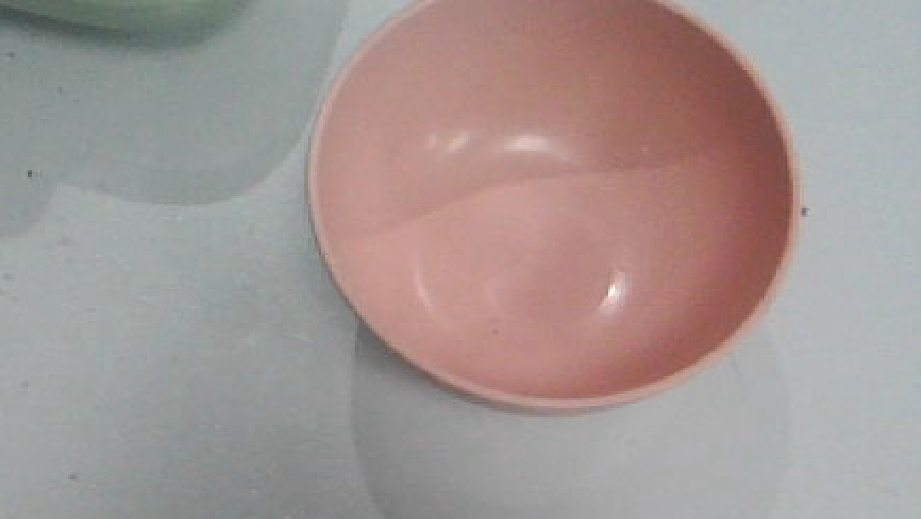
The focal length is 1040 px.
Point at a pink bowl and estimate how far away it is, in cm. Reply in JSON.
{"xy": [551, 169], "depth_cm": 34.8}
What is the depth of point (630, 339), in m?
0.315
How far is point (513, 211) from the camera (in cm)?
33.8
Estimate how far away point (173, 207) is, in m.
0.352
